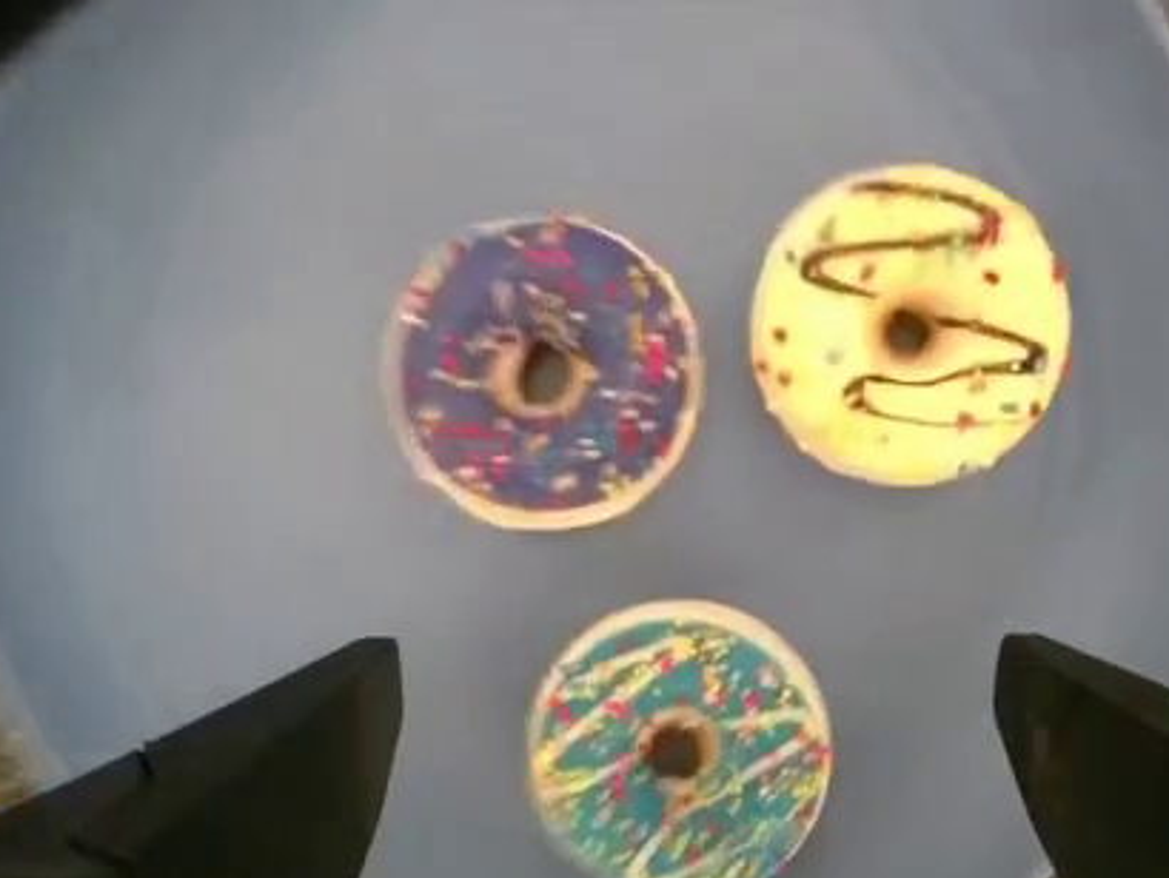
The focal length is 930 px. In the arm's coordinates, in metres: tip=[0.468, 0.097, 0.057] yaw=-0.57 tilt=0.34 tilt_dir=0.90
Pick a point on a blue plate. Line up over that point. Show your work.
Blue plate: at (132, 429)
Where the gripper would land: (677, 640)
Offset right in the image: about -0.090 m
Offset up in the image: about 0.035 m
Image right, in the arm's axes = (cos(yaw), sin(yaw)) = (cos(-0.57), sin(-0.57)) = (0.842, -0.540)
Image up, in the arm's axes = (-sin(yaw), cos(yaw)) = (0.540, 0.842)
Move = offset right * image right + offset up * image up = -0.090 * (0.842, -0.540) + 0.035 * (0.540, 0.842) = (-0.057, 0.078) m
Goal = tip + move = (0.468, 0.097) + (-0.057, 0.078) = (0.411, 0.175) m
Distance to move = sqrt((-0.057)^2 + 0.078^2) = 0.097 m
Already lined up (within 0.02 m)? 0.097 >= 0.02, so no
